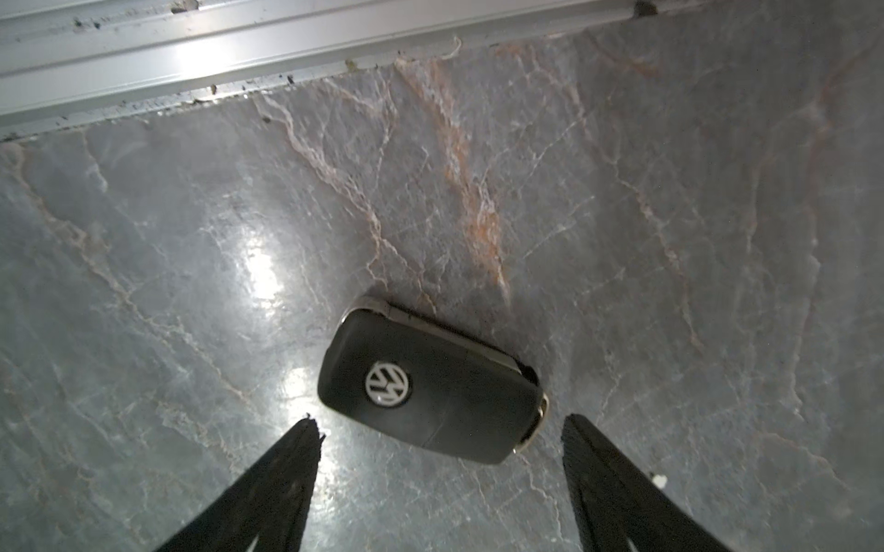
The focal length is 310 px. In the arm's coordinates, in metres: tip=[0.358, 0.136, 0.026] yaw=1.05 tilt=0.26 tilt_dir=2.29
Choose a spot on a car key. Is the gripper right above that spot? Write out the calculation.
Car key: at (431, 387)
Spot straight below the gripper: (441, 439)
Error right in the image ≈ -0.003 m
Error up in the image ≈ 0.019 m
Image right, in the arm's axes = (cos(yaw), sin(yaw)) = (cos(1.05), sin(1.05)) = (0.498, 0.867)
Image up, in the arm's axes = (-sin(yaw), cos(yaw)) = (-0.867, 0.498)
Move = error right * image right + error up * image up = -0.003 * (0.498, 0.867) + 0.019 * (-0.867, 0.498) = (-0.018, 0.007) m
New position = tip + move = (0.358, 0.136) + (-0.018, 0.007) = (0.340, 0.143) m
Distance to move = sqrt((-0.018)^2 + 0.007^2) = 0.019 m
Lined up (within 0.02 m)? 0.019 < 0.02, so yes
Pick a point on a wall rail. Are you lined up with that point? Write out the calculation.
Wall rail: at (191, 52)
Spot straight below the gripper: (441, 439)
Error right in the image ≈ -0.067 m
Error up in the image ≈ 0.105 m
Image right, in the arm's axes = (cos(yaw), sin(yaw)) = (cos(1.05), sin(1.05)) = (0.498, 0.867)
Image up, in the arm's axes = (-sin(yaw), cos(yaw)) = (-0.867, 0.498)
Move = error right * image right + error up * image up = -0.067 * (0.498, 0.867) + 0.105 * (-0.867, 0.498) = (-0.124, -0.006) m
New position = tip + move = (0.358, 0.136) + (-0.124, -0.006) = (0.234, 0.130) m
Distance to move = sqrt((-0.124)^2 + (-0.006)^2) = 0.124 m
Lined up (within 0.02 m)? 0.124 >= 0.02, so no
